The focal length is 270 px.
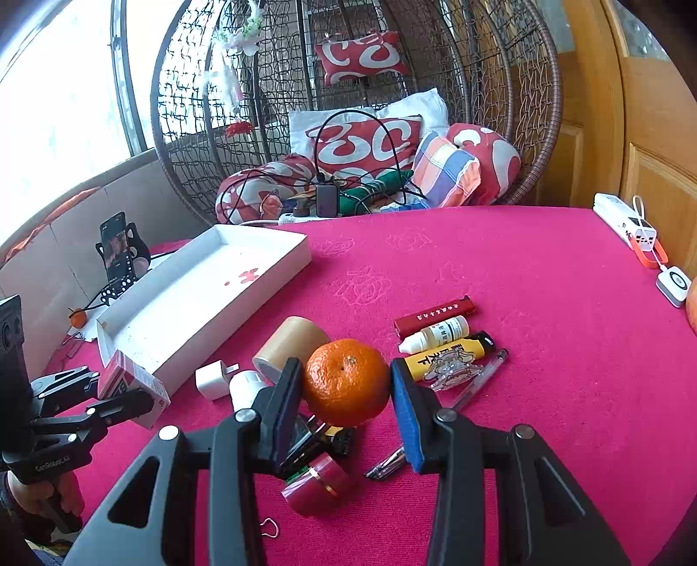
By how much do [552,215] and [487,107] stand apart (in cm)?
45.6

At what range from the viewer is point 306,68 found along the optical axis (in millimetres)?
739

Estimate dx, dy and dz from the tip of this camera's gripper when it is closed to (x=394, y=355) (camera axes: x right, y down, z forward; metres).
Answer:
(0.041, 0.015, 0.094)

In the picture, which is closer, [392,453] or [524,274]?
[392,453]

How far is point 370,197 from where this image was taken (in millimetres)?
598

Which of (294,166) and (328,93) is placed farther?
(328,93)

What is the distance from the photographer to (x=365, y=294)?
11.59 inches

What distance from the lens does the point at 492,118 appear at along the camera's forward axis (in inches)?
21.38

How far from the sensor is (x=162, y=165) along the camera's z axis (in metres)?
0.493

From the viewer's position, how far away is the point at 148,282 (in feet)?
1.248

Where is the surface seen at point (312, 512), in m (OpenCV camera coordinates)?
(-0.020, 0.130, 0.121)

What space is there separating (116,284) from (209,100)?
24.37 inches

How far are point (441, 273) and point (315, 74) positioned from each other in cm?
97.9

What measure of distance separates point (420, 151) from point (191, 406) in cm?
72.0

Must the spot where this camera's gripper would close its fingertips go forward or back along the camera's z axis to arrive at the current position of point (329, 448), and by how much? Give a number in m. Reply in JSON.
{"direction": "forward", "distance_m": 0.030}

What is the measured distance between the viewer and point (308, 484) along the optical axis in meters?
0.127

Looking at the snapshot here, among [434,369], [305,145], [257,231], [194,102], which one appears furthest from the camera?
[305,145]

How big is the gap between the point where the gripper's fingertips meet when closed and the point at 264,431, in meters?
0.063

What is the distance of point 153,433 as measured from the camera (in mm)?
188

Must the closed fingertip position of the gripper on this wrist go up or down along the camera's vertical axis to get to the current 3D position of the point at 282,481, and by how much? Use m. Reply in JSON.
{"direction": "down", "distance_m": 0.095}

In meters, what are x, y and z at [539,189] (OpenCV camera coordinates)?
(0.583, -0.316, 0.604)

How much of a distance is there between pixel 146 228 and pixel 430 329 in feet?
2.633

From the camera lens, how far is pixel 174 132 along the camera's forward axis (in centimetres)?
51.6

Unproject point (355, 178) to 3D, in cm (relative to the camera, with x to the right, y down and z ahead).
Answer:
(3.0, -35.5, 76.5)

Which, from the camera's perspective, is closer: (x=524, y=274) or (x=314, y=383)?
(x=314, y=383)

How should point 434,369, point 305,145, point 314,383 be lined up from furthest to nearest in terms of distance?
1. point 305,145
2. point 434,369
3. point 314,383

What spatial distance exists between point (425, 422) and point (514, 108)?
74.7cm
